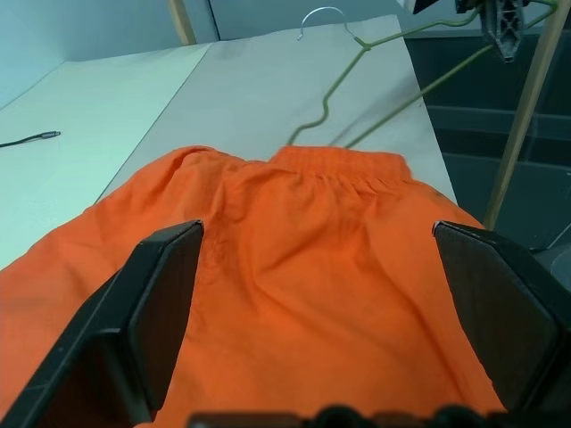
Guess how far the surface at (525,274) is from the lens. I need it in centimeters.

7.0 cm.

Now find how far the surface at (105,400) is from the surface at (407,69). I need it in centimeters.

54.7 cm.

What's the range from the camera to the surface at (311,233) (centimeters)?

28.4 cm.

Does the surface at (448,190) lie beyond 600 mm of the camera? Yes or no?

No.

